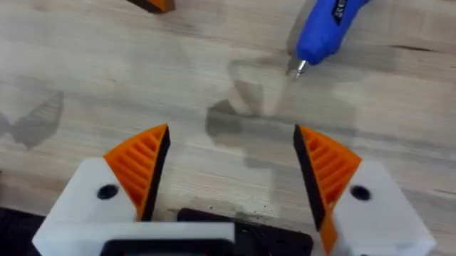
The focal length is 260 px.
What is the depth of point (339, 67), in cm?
33.6
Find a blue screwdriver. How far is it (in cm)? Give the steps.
Location: (333, 13)
Endpoints: (306, 23), (340, 43)
Apparent size = sqrt((340 - 306)**2 + (43 - 23)**2) = 39 px
Real size ~ 4.6 cm
Distance = focal length * real size / apparent size = 260 * 4.6 / 39 = 30.7 cm
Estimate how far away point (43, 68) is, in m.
0.373
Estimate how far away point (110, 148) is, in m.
0.388
